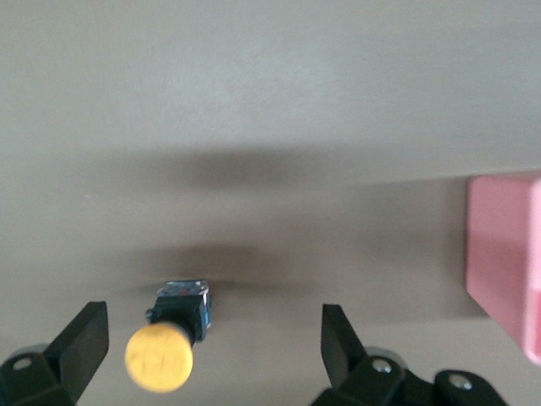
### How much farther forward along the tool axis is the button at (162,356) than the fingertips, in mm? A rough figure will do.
35

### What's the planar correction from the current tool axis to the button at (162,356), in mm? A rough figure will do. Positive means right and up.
[-34, -43]

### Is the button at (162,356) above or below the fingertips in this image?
below

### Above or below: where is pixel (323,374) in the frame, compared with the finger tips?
below

